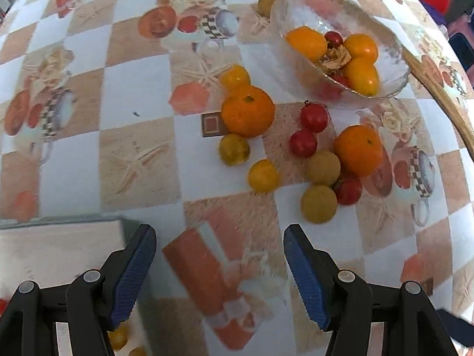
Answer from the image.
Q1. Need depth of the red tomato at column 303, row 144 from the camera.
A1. 6.3 inches

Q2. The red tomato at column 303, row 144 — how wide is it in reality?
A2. 0.8 inches

